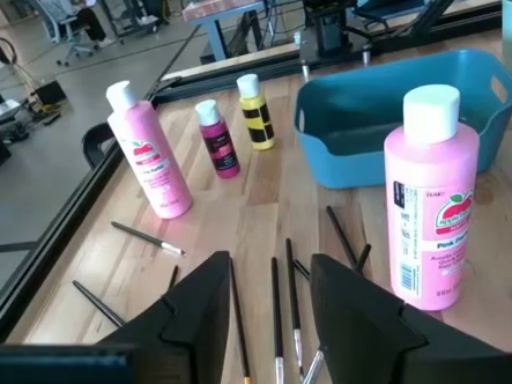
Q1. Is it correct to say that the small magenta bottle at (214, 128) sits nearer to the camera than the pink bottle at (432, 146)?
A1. no

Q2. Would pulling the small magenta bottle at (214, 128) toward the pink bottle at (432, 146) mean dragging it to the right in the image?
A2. yes

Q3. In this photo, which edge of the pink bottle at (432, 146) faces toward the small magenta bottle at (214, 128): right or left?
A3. left

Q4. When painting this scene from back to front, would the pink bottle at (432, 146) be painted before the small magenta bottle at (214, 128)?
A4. no

